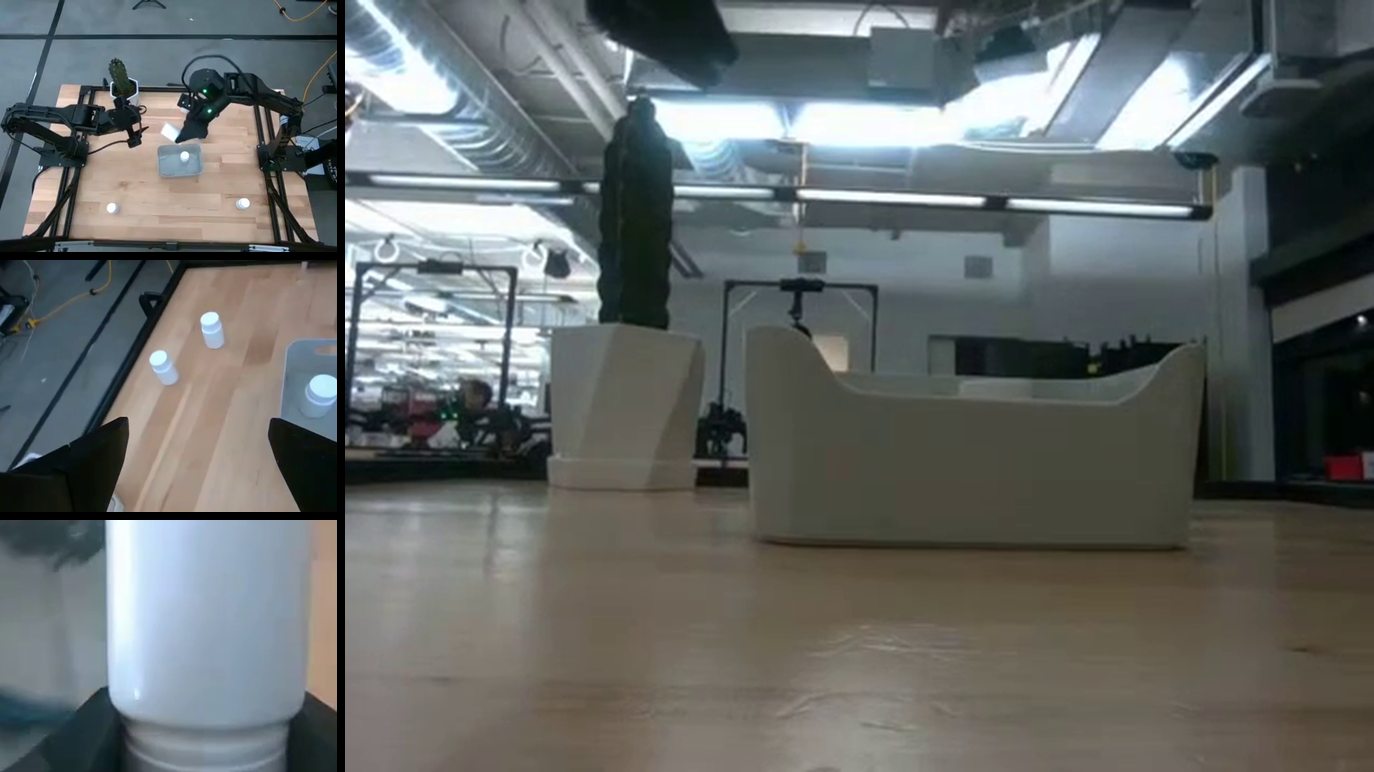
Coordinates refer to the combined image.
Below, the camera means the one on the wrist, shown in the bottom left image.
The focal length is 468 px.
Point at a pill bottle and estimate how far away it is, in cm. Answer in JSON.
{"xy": [204, 594], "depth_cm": 7.4}
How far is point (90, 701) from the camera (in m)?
0.088
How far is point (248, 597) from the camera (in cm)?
7.4
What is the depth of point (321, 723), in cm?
8.1
